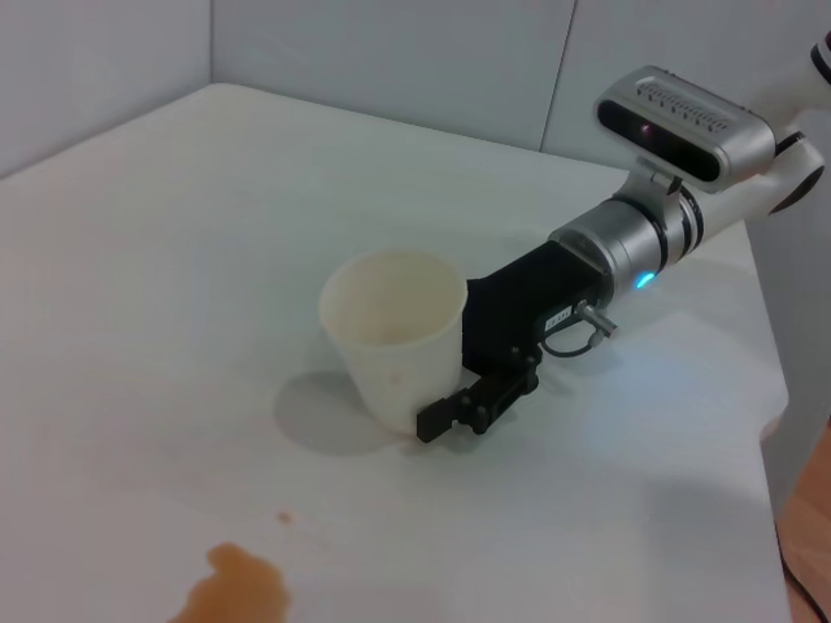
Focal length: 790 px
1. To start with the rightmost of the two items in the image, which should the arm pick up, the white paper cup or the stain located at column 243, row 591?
the white paper cup
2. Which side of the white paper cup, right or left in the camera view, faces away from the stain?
right
